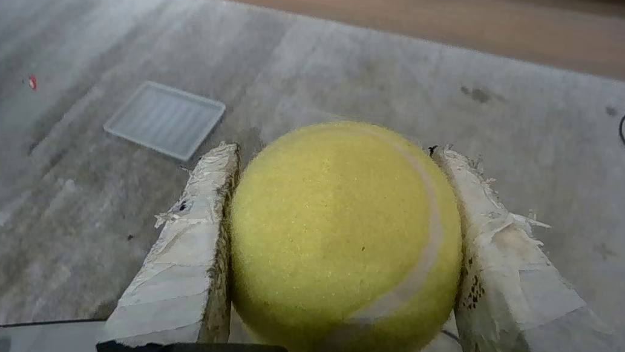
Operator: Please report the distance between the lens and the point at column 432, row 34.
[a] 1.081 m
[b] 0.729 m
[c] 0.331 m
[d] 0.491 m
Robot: a
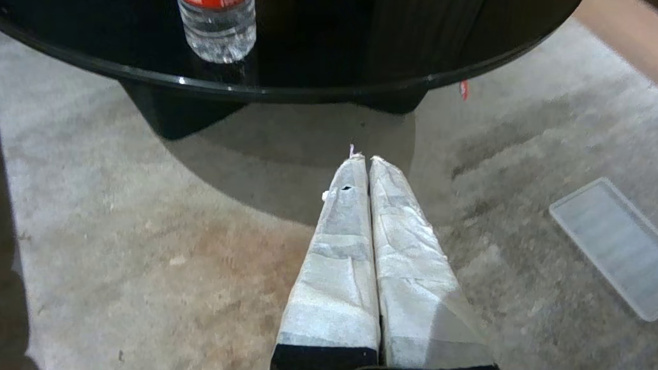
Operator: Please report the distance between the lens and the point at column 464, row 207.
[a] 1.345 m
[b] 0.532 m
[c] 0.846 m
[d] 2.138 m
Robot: c
